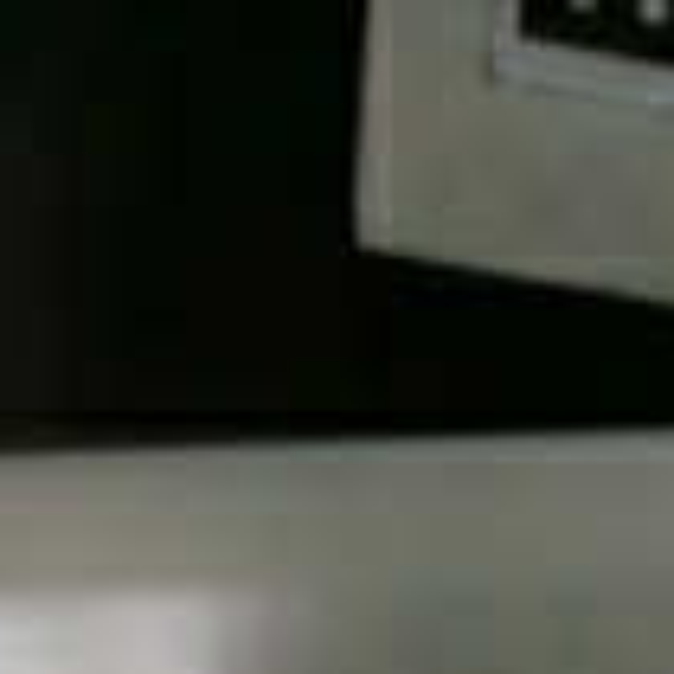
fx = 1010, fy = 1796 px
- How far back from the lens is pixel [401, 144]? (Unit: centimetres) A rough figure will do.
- Around 11 centimeters
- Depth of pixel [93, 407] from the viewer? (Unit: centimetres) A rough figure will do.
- Around 13 centimeters
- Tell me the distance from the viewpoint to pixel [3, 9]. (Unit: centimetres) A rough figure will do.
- Around 12 centimeters
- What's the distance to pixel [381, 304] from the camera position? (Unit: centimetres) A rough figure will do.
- Around 13 centimeters
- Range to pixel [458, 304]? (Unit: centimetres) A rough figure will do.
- Around 13 centimeters
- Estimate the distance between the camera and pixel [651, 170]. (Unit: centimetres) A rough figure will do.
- Around 11 centimeters
